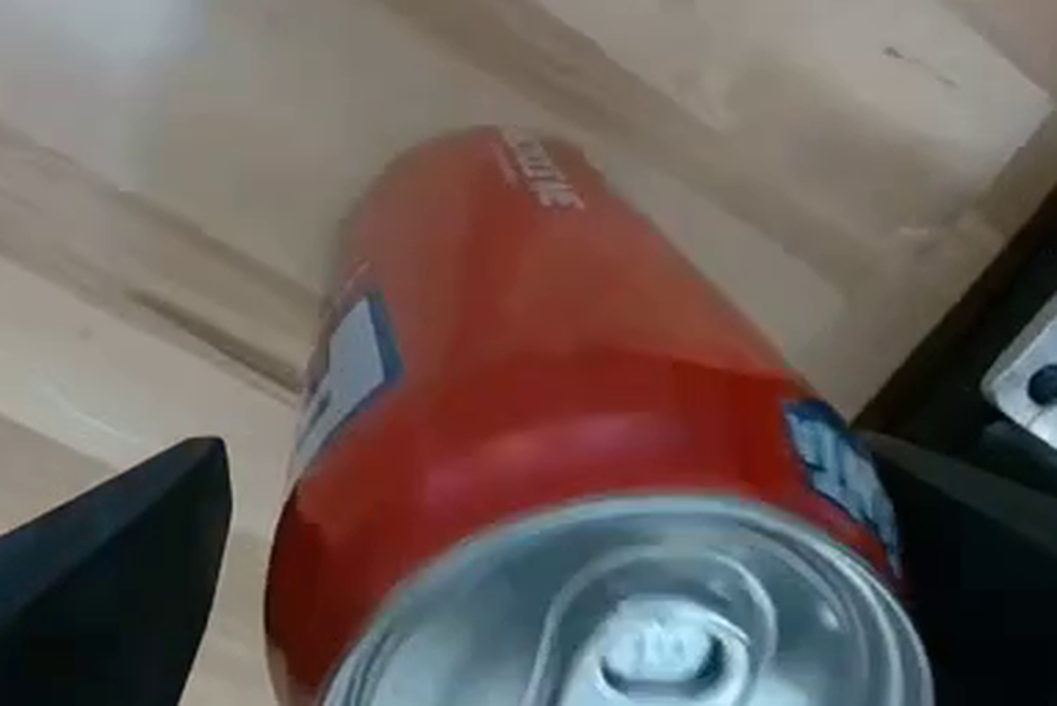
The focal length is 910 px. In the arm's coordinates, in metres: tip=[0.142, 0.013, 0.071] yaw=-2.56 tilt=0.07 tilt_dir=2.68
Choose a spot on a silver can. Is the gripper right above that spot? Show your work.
Silver can: at (643, 668)
Spot straight below the gripper: (553, 486)
Gap right in the picture: about 0.004 m
Gap up in the picture: about 0.004 m
Picture right, in the arm's axes = (cos(yaw), sin(yaw)) = (cos(-2.56), sin(-2.56)) = (-0.836, -0.549)
Picture up, in the arm's axes = (-sin(yaw), cos(yaw)) = (0.549, -0.836)
Move = gap right * picture right + gap up * picture up = 0.004 * (-0.836, -0.549) + 0.004 * (0.549, -0.836) = (-0.001, -0.006) m
Target = tip + move = (0.142, 0.013) + (-0.001, -0.006) = (0.141, 0.007) m
Distance to move = sqrt((-0.001)^2 + (-0.006)^2) = 0.006 m
Lined up (within 0.02 m)? 0.006 < 0.02, so yes
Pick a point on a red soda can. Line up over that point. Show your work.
Red soda can: at (593, 638)
Spot straight below the gripper: (553, 486)
Gap right in the picture: about -0.002 m
Gap up in the picture: about 0.008 m (measured in the arm's xy plane; from this camera angle, the point appears below the landing spot)
Picture right, in the arm's axes = (cos(yaw), sin(yaw)) = (cos(-2.56), sin(-2.56)) = (-0.836, -0.549)
Picture up, in the arm's axes = (-sin(yaw), cos(yaw)) = (0.549, -0.836)
Move = gap right * picture right + gap up * picture up = -0.002 * (-0.836, -0.549) + 0.008 * (0.549, -0.836) = (0.006, -0.006) m
Target = tip + move = (0.142, 0.013) + (0.006, -0.006) = (0.148, 0.007) m
Distance to move = sqrt(0.006^2 + (-0.006)^2) = 0.008 m
Lined up before the move (within 0.02 m)? 0.008 < 0.02, so yes
